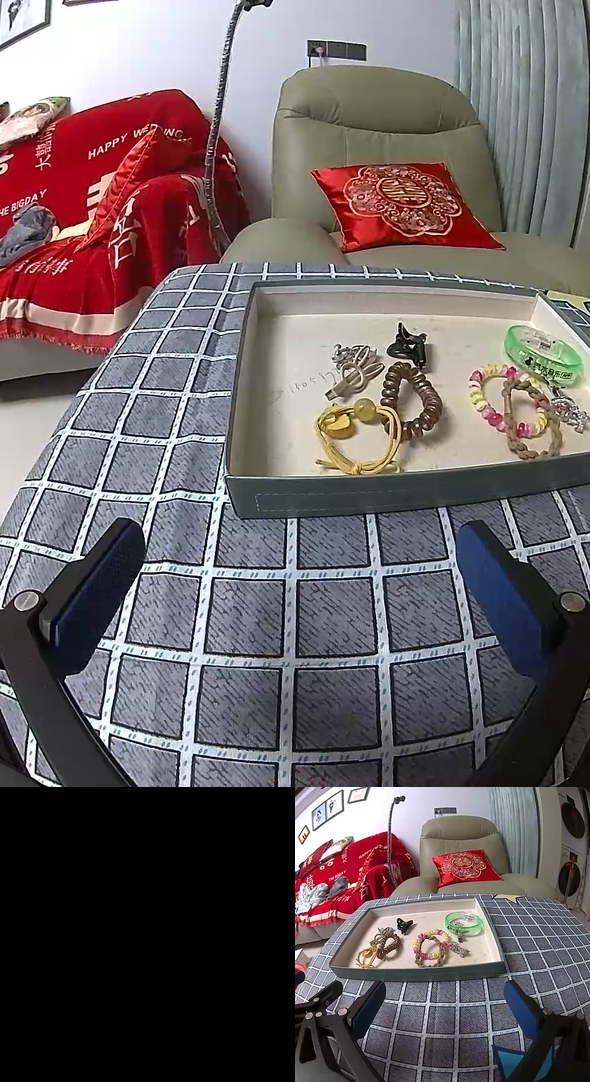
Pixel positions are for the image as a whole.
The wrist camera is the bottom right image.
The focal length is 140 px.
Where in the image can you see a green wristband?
(463, 922)

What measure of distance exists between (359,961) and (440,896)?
30.7 centimetres

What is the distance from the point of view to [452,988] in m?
0.18

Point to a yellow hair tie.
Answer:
(367,956)

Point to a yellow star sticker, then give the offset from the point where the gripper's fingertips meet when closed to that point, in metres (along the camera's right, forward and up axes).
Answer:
[509,897], offset (0.211, 0.275, 0.165)

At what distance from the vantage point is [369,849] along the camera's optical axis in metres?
1.17

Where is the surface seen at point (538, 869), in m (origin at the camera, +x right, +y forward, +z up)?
(0.802, 0.880, 0.559)

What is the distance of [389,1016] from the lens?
0.501 feet

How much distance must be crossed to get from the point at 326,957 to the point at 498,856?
1.33 meters

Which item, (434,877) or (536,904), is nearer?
(536,904)

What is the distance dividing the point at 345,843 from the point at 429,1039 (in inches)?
78.57

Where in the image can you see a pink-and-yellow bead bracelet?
[430, 943]

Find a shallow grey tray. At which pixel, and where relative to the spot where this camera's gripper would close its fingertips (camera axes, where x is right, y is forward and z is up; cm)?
(414,973), offset (-4.1, 5.2, -0.9)

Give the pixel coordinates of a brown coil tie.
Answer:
(389, 946)

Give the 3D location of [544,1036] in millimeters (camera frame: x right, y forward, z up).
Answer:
(51, 40, -49)

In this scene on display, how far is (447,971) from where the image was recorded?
177mm

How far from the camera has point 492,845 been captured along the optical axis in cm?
100.0

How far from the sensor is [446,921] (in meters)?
0.27

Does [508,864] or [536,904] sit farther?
[508,864]

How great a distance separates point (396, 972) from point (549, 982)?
0.761 feet

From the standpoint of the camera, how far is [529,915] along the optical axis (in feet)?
1.03

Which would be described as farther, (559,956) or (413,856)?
(413,856)

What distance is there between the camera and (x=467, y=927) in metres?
0.25
